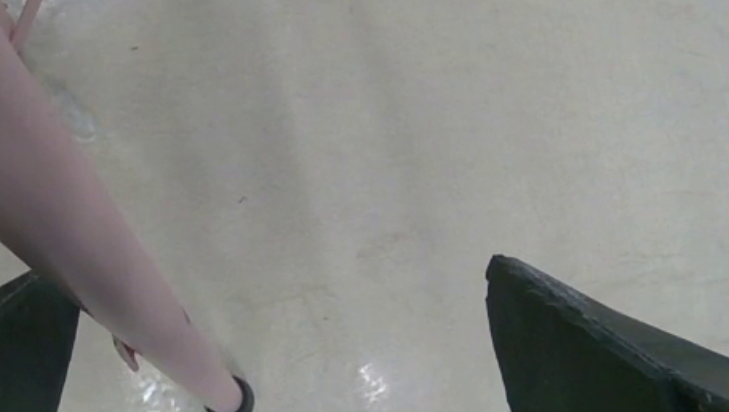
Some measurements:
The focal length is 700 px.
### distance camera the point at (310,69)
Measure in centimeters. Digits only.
29.8

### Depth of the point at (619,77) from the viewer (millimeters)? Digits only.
356

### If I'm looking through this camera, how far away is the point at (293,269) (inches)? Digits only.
11.7

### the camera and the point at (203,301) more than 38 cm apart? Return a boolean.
false

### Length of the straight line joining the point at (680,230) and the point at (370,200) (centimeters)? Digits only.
17.0

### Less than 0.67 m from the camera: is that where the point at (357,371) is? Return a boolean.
true

